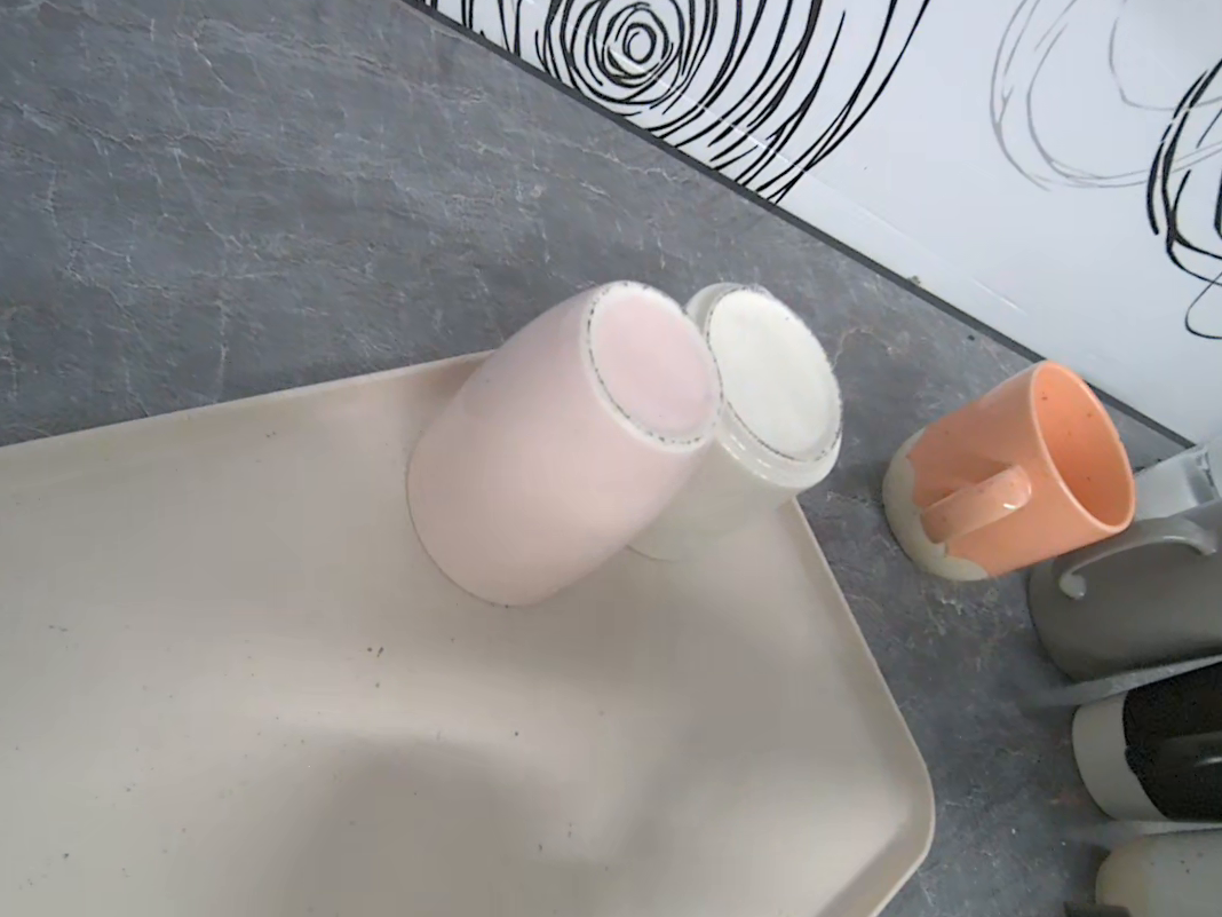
Q: In the camera's view, which way would the pink cup need to slide to line up with the mug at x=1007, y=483: left or right?
A: right
Q: Someone meant to say 'the right one' of the pink cup and the mug, as the camera sees them, but said 'the left one' by mistake. Which did they intend, the pink cup or the mug?
A: the mug
Q: Compared with the left side of the image, does the right side show less or more of the tray at x=129, y=732?
A: less
Q: A time-of-flight sensor at the camera times light round trips. Which gives the shorter round trip: the mug or the pink cup?
A: the pink cup
Q: Sorting detections by x descending, would the tray at x=129, y=732 come before or after an object sitting exactly at the image centre?
A: after
Q: Judging sizes from this photo as if everything were the same distance away, would you underestimate or overestimate the size of the mug relative to the pink cup?
A: underestimate
